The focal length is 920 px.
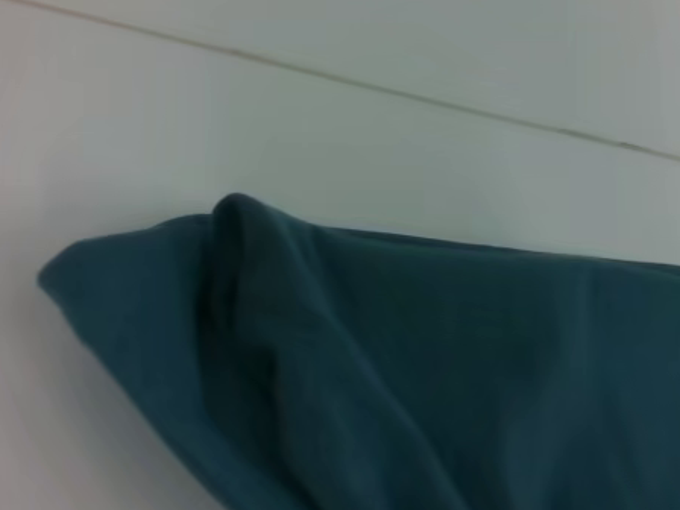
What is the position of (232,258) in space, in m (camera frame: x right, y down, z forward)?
(-0.029, 0.001, 0.253)

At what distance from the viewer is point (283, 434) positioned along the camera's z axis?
23.2 cm

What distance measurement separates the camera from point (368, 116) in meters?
0.324

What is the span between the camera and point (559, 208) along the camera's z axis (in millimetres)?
347

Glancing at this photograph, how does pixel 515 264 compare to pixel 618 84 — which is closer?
pixel 515 264

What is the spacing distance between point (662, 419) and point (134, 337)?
7.03 inches

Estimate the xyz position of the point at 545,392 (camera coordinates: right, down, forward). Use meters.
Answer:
(0.062, 0.042, 0.283)

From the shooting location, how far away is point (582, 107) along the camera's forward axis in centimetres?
39.1

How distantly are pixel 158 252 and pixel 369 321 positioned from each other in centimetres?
6.6

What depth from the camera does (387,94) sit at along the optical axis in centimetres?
33.5

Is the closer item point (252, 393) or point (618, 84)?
point (252, 393)

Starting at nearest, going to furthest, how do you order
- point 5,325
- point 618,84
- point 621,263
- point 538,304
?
point 5,325 → point 538,304 → point 621,263 → point 618,84

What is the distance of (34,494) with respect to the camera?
0.205 metres

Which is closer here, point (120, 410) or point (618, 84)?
point (120, 410)

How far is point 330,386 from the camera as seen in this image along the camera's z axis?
240 millimetres

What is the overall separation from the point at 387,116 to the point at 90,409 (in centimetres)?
15.8

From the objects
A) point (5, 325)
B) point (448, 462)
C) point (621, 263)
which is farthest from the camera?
point (621, 263)

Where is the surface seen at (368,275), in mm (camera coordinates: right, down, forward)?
(8, 6, 278)

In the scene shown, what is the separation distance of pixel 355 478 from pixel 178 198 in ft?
0.310

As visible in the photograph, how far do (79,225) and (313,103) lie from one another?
0.330 feet

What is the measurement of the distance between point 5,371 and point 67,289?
24mm

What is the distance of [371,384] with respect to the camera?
0.252m

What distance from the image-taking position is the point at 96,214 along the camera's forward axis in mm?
251
